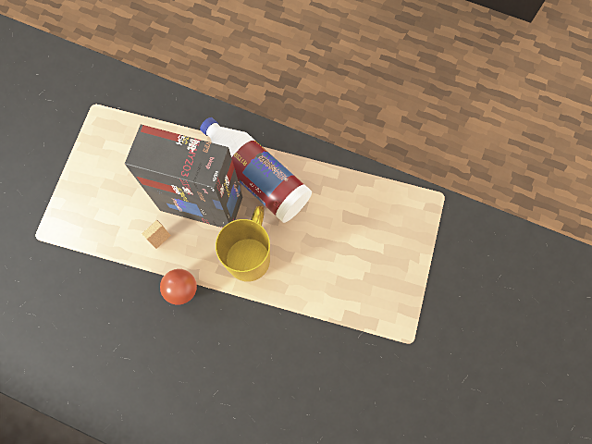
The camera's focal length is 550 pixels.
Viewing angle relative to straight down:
17 degrees
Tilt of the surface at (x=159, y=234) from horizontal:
89 degrees
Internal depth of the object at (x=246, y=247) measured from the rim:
3.6 inches
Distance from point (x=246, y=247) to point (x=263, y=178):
4.7 inches
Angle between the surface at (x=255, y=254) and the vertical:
90 degrees
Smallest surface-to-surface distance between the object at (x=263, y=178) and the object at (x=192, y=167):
0.4 inches
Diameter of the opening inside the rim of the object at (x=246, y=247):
3.1 inches
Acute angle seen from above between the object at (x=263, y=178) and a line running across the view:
44 degrees
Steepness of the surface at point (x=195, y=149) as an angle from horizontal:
0 degrees
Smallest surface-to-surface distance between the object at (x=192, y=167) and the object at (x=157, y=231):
1.2 inches
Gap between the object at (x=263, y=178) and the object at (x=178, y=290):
6.4 inches
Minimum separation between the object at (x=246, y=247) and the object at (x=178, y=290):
2.0 inches
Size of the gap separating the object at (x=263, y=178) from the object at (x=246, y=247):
0.4 inches
